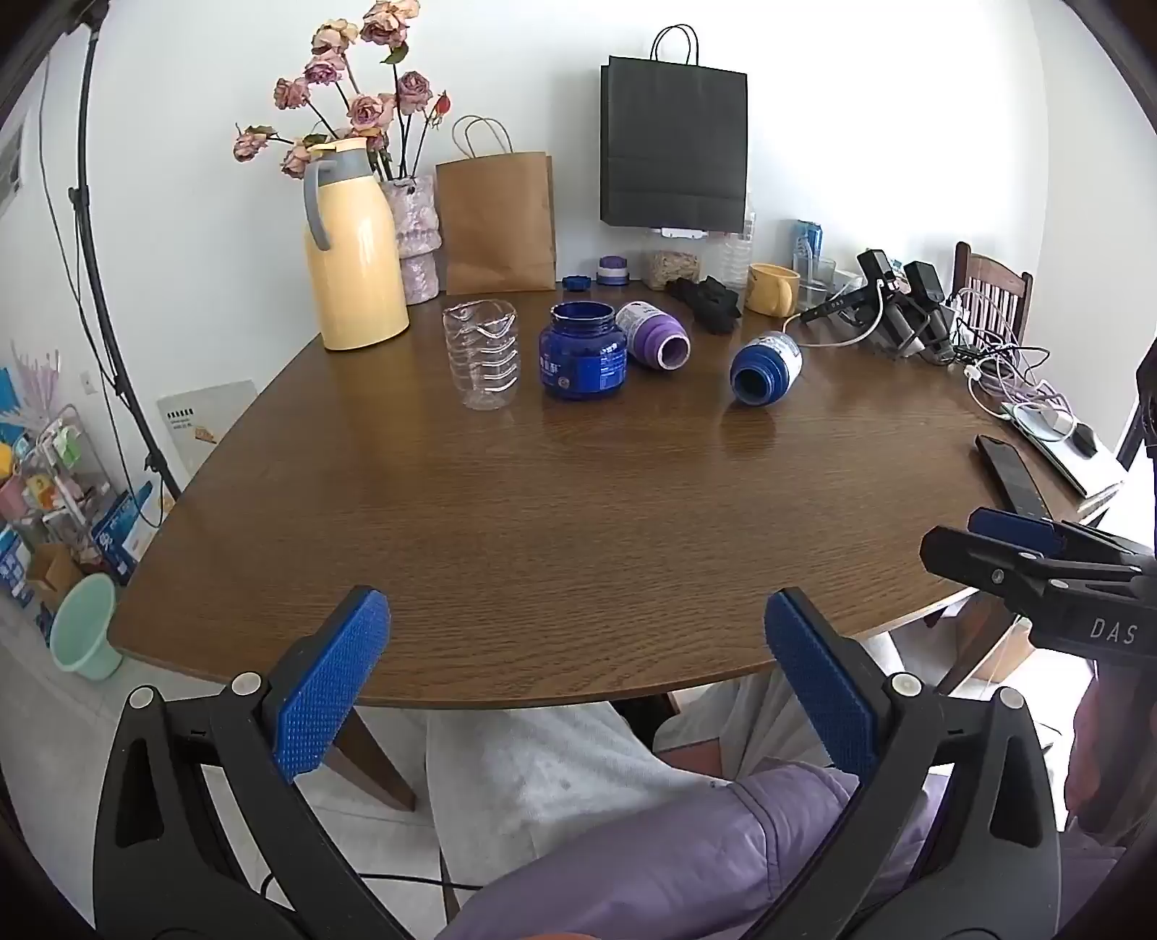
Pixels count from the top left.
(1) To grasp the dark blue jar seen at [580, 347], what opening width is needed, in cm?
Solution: The dark blue jar seen at [580, 347] measures 8.1 cm across.
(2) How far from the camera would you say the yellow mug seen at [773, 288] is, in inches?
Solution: The depth of the yellow mug seen at [773, 288] is 25.2 in.
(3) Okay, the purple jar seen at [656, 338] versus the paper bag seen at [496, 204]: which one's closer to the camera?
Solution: Looking at the purple jar seen at [656, 338] and the paper bag seen at [496, 204], what sits nearer the lens is the purple jar.
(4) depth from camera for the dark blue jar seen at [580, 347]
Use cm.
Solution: The camera sees the dark blue jar seen at [580, 347] at a depth of 39.7 cm.
